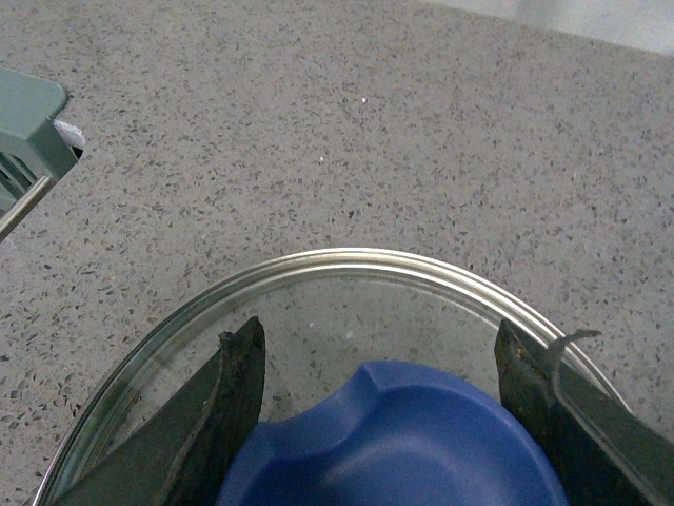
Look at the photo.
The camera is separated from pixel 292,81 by 22 centimeters.
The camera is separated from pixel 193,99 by 20 centimeters.
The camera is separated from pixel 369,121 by 20 centimeters.
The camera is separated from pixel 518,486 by 7 centimeters.
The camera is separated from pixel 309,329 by 14 centimeters.
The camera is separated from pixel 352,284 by 15 centimeters.
